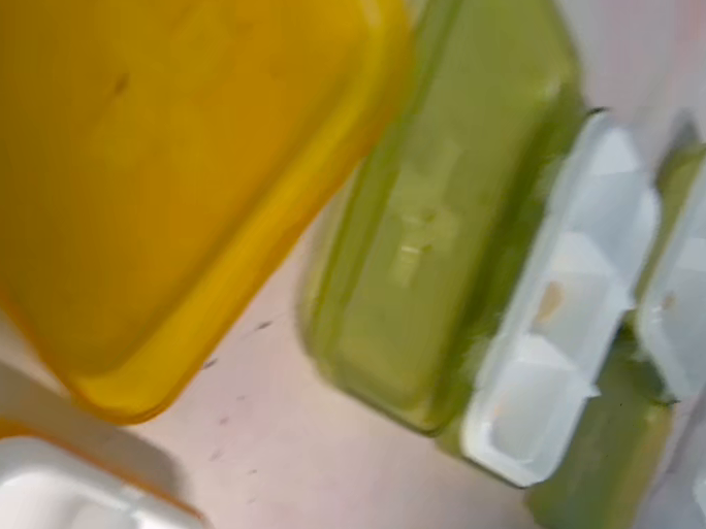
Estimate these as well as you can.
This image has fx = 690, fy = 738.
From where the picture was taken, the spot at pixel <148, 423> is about 13.6 centimeters away.
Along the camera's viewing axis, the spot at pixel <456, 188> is 21.0 centimeters out.
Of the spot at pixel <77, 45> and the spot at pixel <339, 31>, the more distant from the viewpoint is the spot at pixel <339, 31>.
